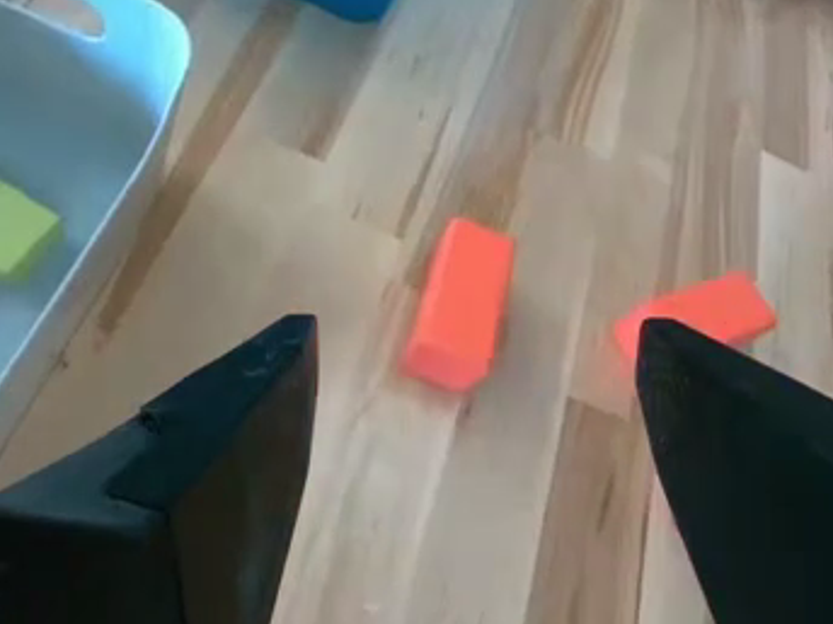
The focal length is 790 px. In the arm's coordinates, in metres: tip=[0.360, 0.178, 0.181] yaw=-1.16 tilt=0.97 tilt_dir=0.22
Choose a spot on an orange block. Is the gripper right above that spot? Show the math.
Orange block: at (458, 296)
Spot straight below the gripper: (303, 588)
Gap right in the image ≈ 0.048 m
Gap up in the image ≈ 0.103 m
Image right, in the arm's axes = (cos(yaw), sin(yaw)) = (cos(-1.16), sin(-1.16)) = (0.399, -0.917)
Image up, in the arm's axes = (-sin(yaw), cos(yaw)) = (0.917, 0.399)
Move = gap right × image right + gap up × image up = 0.048 × (0.399, -0.917) + 0.103 × (0.917, 0.399) = (0.114, -0.003) m
Target = tip + move = (0.360, 0.178) + (0.114, -0.003) = (0.474, 0.175) m
Distance to move = √(0.114² + (-0.003)²) = 0.114 m
Lined up (within 0.02 m)? 0.114 ≥ 0.02, so no
